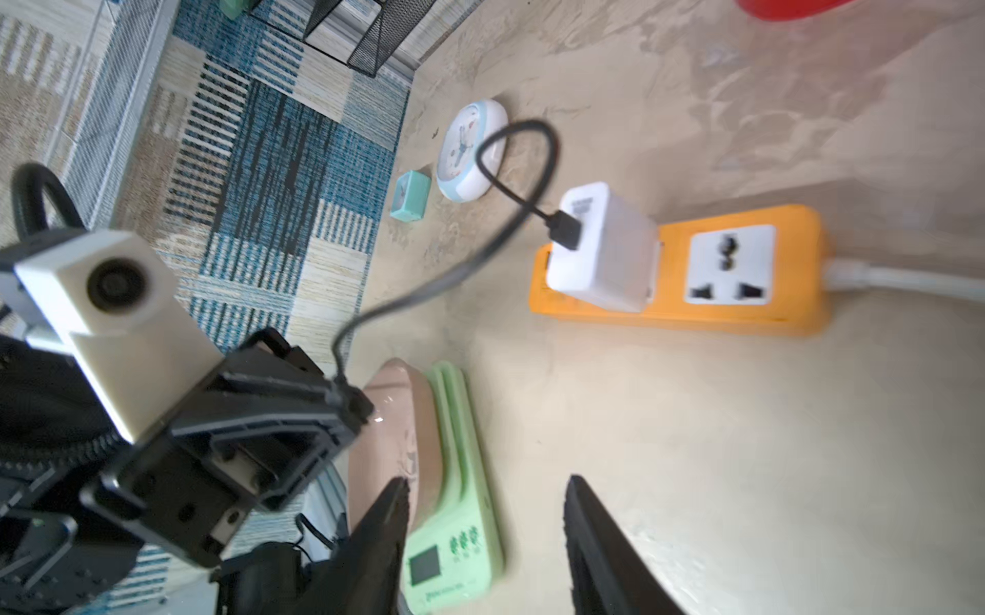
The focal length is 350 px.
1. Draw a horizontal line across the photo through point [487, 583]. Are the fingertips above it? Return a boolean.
True.
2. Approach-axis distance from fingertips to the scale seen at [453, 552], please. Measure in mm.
108 mm.
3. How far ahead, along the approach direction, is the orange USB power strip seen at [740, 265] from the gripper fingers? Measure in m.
0.089 m.
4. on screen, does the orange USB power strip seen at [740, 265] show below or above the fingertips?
Above.
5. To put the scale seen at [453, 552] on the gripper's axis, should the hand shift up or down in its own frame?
Down.
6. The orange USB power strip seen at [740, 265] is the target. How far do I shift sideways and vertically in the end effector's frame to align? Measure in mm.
116 mm right; 32 mm up.
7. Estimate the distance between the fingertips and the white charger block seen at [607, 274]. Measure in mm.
112 mm.
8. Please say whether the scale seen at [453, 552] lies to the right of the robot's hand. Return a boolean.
False
